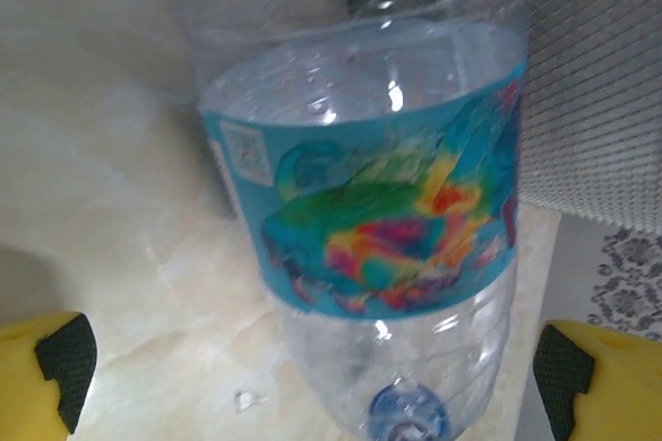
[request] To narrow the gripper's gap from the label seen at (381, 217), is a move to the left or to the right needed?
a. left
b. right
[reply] b
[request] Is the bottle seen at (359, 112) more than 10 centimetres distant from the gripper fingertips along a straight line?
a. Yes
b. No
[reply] b
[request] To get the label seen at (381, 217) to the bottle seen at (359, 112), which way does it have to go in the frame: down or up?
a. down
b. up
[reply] b
